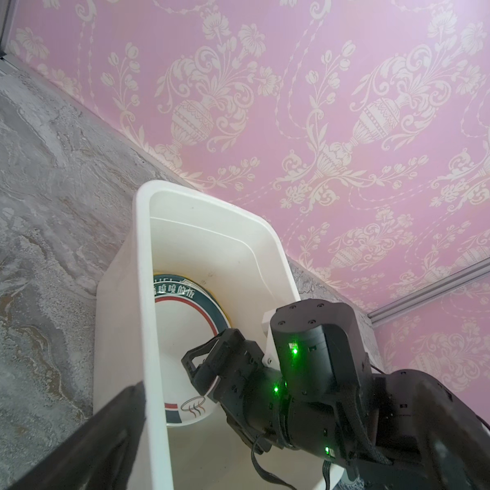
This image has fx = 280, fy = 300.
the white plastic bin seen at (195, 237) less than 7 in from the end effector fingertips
nope
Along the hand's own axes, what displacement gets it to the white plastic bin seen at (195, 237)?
left 4.6 in, down 3.6 in and forward 12.0 in
